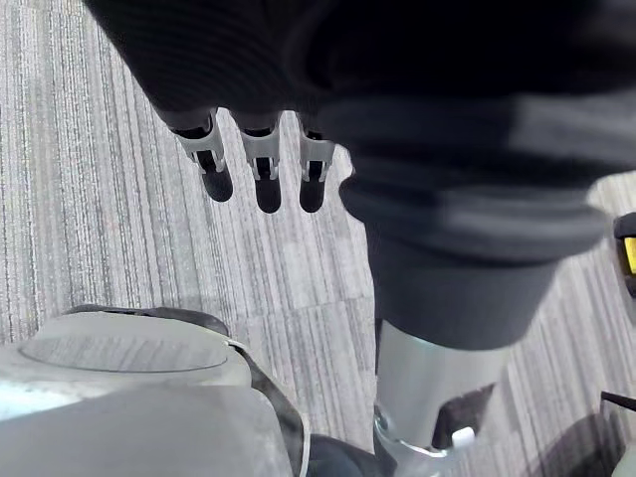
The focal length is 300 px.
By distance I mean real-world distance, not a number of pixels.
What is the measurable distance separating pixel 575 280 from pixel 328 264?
2.686 ft

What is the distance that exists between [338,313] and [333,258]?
0.09 meters

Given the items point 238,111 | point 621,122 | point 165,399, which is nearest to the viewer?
point 621,122

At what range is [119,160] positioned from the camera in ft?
1.29

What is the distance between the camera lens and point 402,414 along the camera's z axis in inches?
3.24

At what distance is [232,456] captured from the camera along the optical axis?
144 mm

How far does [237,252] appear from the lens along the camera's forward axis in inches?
16.94

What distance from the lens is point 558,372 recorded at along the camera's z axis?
729 millimetres

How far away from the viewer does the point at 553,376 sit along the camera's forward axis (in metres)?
0.71

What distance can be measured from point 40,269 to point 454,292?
43.0 centimetres

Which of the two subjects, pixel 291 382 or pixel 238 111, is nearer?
pixel 238 111

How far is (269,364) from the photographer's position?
0.41 meters

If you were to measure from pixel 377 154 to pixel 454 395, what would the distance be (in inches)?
2.50

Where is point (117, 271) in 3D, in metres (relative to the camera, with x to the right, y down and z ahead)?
(-0.238, 0.040, 0.364)

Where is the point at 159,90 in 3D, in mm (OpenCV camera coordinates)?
(-40, -37, 78)

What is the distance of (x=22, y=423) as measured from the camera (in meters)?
0.15

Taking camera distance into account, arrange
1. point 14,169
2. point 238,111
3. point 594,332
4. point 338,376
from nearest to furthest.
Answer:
1. point 238,111
2. point 14,169
3. point 338,376
4. point 594,332

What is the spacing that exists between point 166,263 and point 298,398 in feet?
0.84

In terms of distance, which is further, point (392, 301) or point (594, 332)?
point (594, 332)

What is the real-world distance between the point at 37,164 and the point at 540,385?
1006mm

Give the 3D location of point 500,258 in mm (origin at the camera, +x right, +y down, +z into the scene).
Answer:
(33, 4, 54)

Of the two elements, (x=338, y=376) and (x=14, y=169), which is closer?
(x=14, y=169)

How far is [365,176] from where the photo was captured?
6.1 cm
